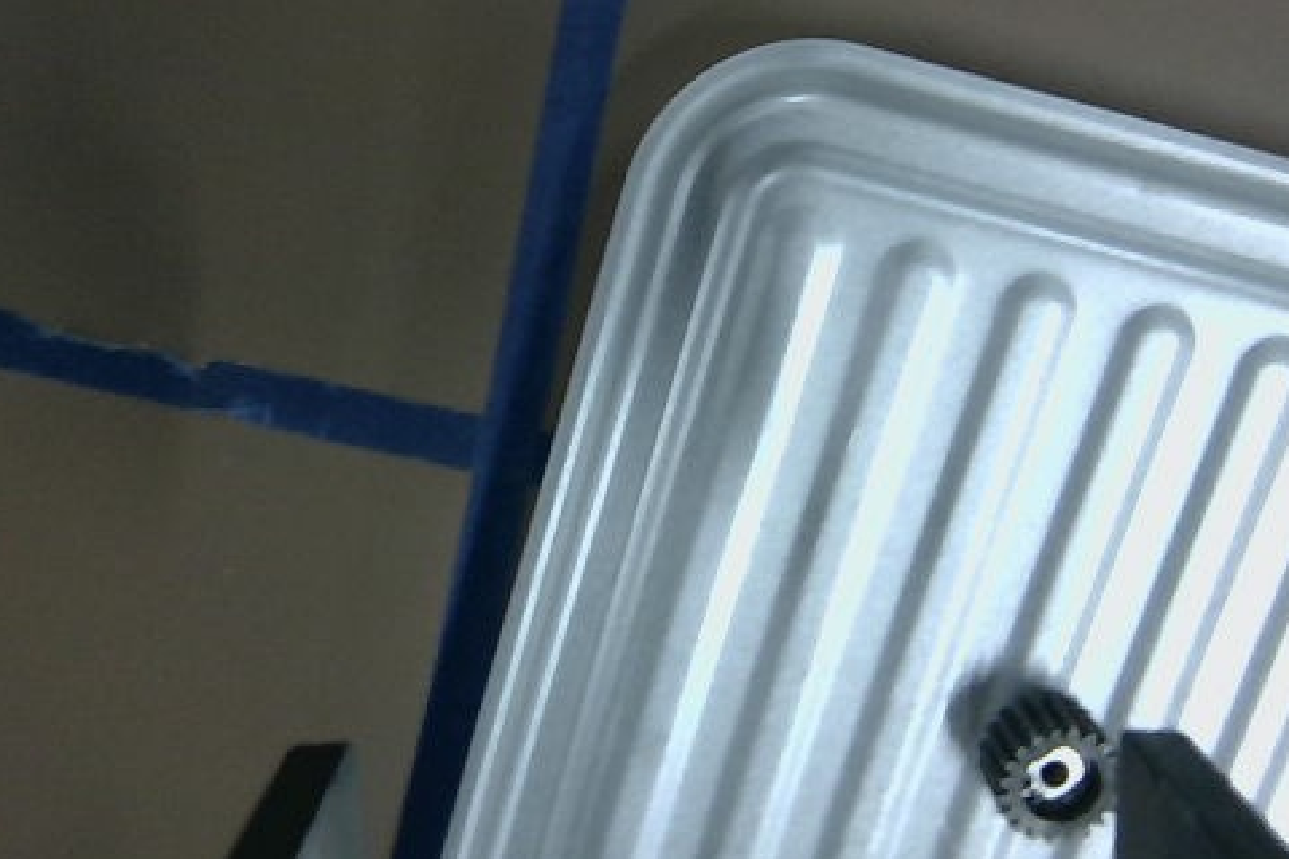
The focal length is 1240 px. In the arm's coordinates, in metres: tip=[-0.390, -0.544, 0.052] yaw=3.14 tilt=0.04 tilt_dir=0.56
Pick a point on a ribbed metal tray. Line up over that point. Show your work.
Ribbed metal tray: at (981, 382)
Spot straight below the gripper: (718, 627)
Offset right in the picture ≈ 0.044 m
Offset up in the picture ≈ 0.043 m
Picture right, in the arm's axes = (cos(yaw), sin(yaw)) = (cos(3.14), sin(3.14)) = (-1.000, 0.002)
Picture up, in the arm's axes = (-sin(yaw), cos(yaw)) = (-0.002, -1.000)
Move = offset right × picture right + offset up × picture up = 0.044 × (-1.000, 0.002) + 0.043 × (-0.002, -1.000) = (-0.044, -0.043) m
Goal = tip + move = (-0.390, -0.544) + (-0.044, -0.043) = (-0.434, -0.587) m
Distance to move = √((-0.044)² + (-0.043)²) = 0.062 m
Already lined up (within 0.02 m)? 0.062 ≥ 0.02, so no
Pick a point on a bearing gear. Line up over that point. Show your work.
Bearing gear: at (1045, 758)
Spot straight below the gripper: (718, 627)
Offset right in the picture ≈ 0.054 m
Offset up in the picture ≈ -0.020 m
Picture right, in the arm's axes = (cos(yaw), sin(yaw)) = (cos(3.14), sin(3.14)) = (-1.000, 0.002)
Picture up, in the arm's axes = (-sin(yaw), cos(yaw)) = (-0.002, -1.000)
Move = offset right × picture right + offset up × picture up = 0.054 × (-1.000, 0.002) + (-0.020) × (-0.002, -1.000) = (-0.054, 0.020) m
Goal = tip + move = (-0.390, -0.544) + (-0.054, 0.020) = (-0.444, -0.524) m
Distance to move = √((-0.054)² + 0.020²) = 0.058 m
Already lined up (within 0.02 m)? 0.058 ≥ 0.02, so no
